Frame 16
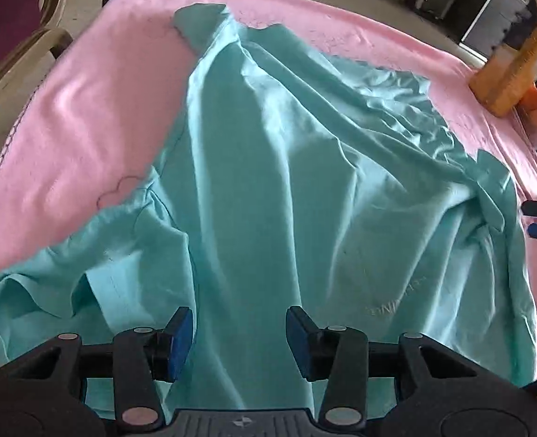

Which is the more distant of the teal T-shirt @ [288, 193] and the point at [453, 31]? the point at [453, 31]
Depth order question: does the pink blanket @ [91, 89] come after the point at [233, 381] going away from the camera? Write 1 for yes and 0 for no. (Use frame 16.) 1
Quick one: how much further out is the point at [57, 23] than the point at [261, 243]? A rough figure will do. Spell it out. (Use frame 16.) ten centimetres
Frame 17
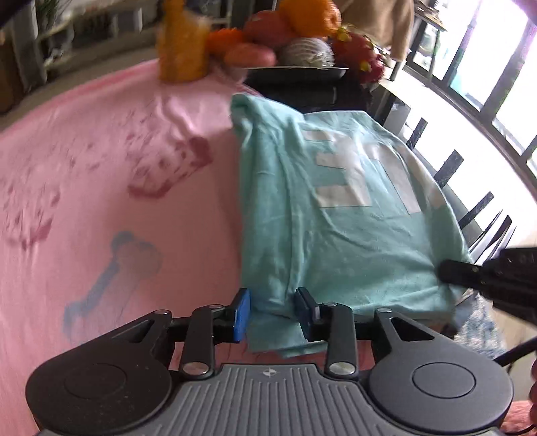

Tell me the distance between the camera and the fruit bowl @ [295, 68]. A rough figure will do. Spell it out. thirty-four centimetres
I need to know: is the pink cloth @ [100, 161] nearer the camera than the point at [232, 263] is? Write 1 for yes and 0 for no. 0
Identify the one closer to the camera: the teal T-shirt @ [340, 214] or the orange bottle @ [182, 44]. the teal T-shirt
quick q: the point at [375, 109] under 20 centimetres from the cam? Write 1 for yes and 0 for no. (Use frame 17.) 0
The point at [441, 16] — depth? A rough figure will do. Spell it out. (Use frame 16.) one hundred ninety-five centimetres
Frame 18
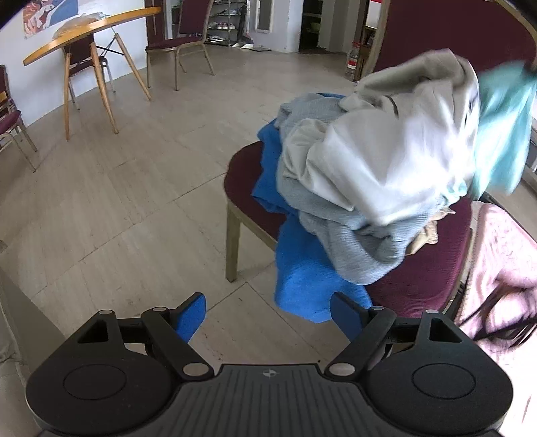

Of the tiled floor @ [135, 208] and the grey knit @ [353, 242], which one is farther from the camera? the tiled floor
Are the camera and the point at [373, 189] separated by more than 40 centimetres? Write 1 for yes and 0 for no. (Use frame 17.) 0
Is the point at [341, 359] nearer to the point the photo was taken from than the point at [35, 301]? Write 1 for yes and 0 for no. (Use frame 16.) 1
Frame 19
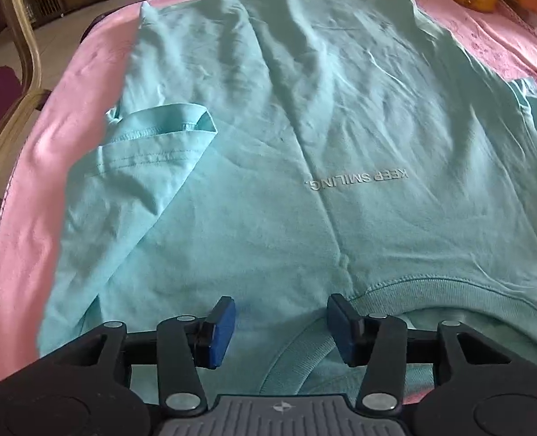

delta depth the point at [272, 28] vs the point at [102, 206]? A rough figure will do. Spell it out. twelve centimetres
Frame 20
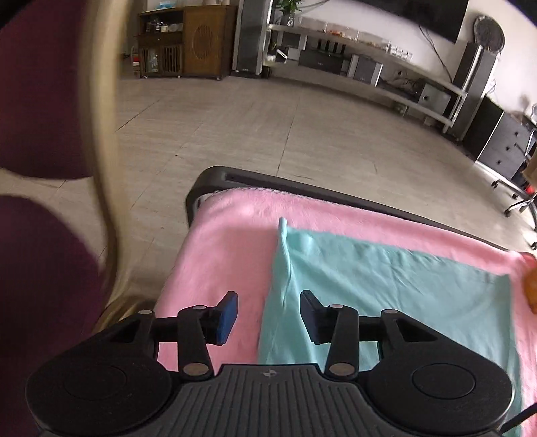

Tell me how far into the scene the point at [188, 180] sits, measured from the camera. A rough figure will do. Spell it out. eighty-seven centimetres
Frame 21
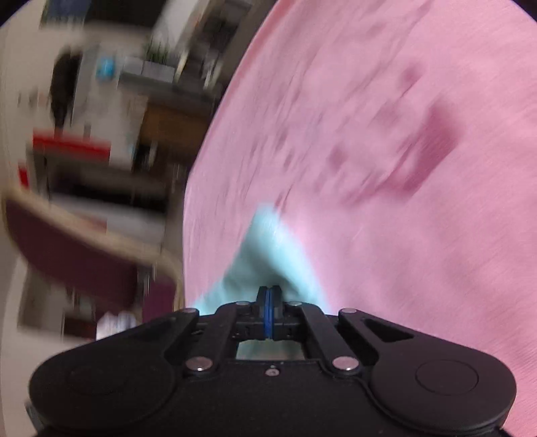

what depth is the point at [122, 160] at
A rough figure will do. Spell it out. two hundred thirty centimetres
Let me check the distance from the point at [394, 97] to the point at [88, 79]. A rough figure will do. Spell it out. two hundred fifty-two centimetres
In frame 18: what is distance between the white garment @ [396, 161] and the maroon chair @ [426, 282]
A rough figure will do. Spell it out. seventeen centimetres
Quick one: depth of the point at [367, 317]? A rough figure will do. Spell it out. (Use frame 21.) eight centimetres
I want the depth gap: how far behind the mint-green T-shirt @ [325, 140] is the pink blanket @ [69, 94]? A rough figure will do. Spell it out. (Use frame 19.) eight centimetres
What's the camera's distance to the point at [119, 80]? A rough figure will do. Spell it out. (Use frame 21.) one hundred fifty-six centimetres
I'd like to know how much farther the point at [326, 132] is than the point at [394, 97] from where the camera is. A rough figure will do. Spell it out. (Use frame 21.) six centimetres
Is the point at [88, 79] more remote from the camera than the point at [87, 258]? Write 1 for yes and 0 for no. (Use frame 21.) 1
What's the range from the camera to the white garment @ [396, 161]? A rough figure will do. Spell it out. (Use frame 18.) eighteen centimetres
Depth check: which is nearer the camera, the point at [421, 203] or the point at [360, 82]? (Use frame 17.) the point at [421, 203]
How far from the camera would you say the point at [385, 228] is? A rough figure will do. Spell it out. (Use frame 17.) eighteen centimetres
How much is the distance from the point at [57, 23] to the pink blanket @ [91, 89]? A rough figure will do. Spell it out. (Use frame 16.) sixteen centimetres
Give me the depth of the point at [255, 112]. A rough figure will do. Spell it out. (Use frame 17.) twenty centimetres
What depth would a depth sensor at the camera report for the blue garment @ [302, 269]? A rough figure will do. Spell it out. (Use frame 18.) twenty-seven centimetres
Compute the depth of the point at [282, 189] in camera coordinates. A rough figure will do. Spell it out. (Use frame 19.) twenty centimetres
